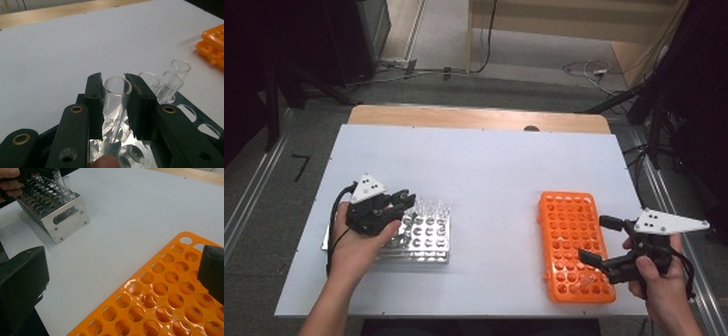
In three-dimensional space, how far apart are the surface at (24,101) and the surface at (1,126) (inches)? 1.6 inches
How much greater is the camera distance to the surface at (1,126) than to the surface at (196,161) (inches)? 4.8 inches
Which of the two, the surface at (43,105) or the surface at (181,96), is further from the camera? the surface at (181,96)
At what distance from the camera does the surface at (77,8) appear (inches)? 17.5 inches
